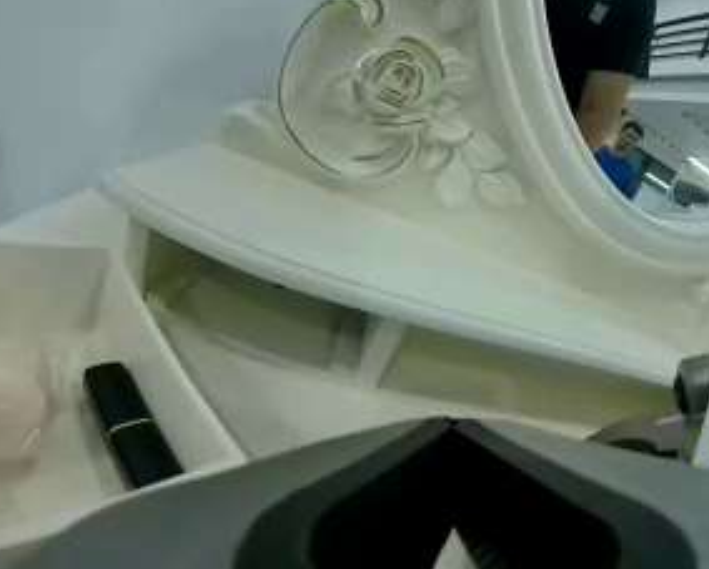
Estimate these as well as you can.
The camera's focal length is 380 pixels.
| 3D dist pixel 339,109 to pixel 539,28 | 16 cm. |
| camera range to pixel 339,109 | 26 cm. |
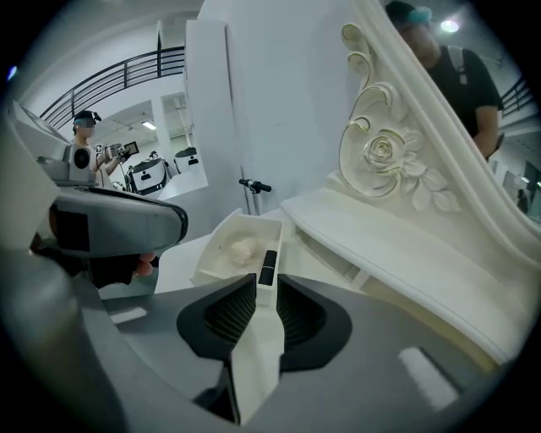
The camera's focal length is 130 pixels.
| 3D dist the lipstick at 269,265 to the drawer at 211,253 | 9 cm. |
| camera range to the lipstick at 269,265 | 19 cm. |
